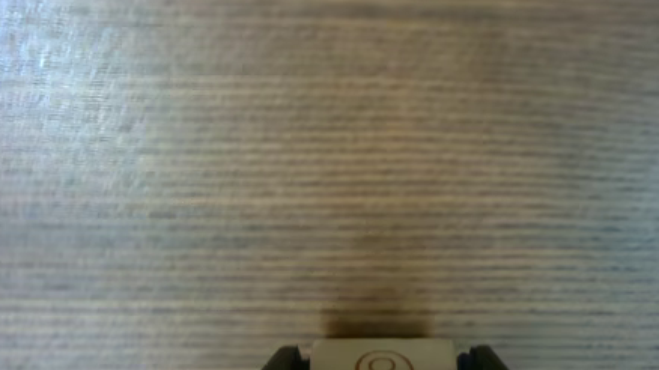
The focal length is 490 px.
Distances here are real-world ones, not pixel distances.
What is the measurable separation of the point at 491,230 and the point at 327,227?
0.121 ft

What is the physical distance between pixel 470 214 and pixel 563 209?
2.2cm

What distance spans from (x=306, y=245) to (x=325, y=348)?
22 mm

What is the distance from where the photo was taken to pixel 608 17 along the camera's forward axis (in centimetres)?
9.8

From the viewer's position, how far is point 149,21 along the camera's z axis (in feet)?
0.336

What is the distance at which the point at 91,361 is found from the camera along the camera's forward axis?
0.378ft

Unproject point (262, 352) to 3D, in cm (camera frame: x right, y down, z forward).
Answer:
(-1.5, 3.9, 11.4)

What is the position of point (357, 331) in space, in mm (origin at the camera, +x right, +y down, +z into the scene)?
(7, 34, 112)

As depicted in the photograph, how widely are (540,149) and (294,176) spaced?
2.14 inches

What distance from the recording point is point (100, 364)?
11.5 centimetres

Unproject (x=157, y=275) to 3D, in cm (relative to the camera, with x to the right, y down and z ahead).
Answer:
(-3.7, 2.0, 11.1)

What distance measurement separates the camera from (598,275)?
0.108 m

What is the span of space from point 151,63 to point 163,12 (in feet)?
0.034

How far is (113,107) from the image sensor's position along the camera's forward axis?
106 mm

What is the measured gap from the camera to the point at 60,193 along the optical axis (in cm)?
10.9

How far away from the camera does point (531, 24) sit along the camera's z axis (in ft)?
0.325

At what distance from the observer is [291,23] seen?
101 millimetres

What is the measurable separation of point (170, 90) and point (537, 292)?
0.092 meters
